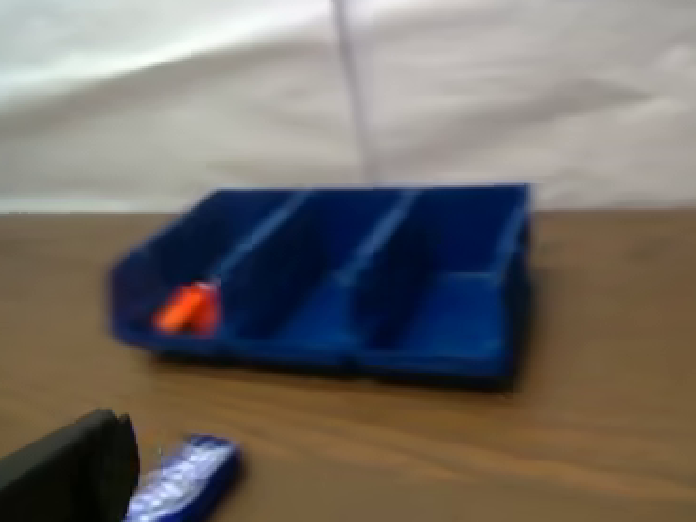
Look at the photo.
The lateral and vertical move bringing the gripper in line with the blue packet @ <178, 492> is 0.134m left and 0.200m down.
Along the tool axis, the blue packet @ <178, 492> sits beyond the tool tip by 0.142m.
